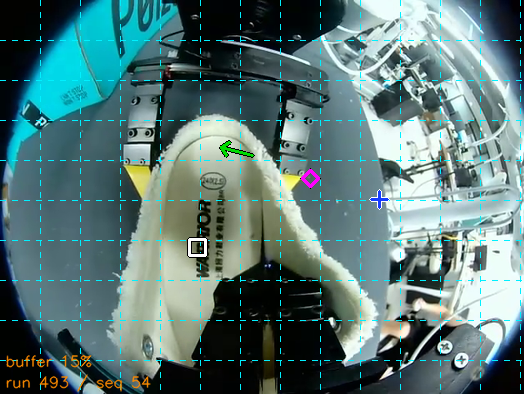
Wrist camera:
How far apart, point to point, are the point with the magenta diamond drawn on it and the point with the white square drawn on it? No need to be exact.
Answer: That's roughly 122 millimeters.
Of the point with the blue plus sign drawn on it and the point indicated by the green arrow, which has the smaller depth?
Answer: The point indicated by the green arrow.
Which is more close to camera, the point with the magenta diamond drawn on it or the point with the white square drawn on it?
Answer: The point with the white square drawn on it is nearer the lens.
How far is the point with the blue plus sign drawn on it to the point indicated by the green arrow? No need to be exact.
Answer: That's roughly 216 millimeters.
